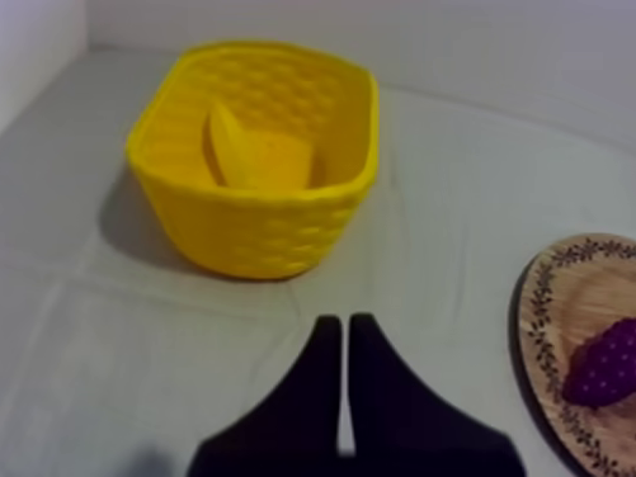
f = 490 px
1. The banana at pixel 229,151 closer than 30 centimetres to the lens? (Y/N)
N
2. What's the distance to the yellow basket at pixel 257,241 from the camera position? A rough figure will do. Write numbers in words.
thirty-six centimetres
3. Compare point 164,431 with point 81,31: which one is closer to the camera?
point 164,431
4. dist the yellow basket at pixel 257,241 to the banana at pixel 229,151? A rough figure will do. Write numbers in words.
eighteen centimetres
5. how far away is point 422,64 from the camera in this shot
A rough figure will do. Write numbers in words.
sixty-four centimetres
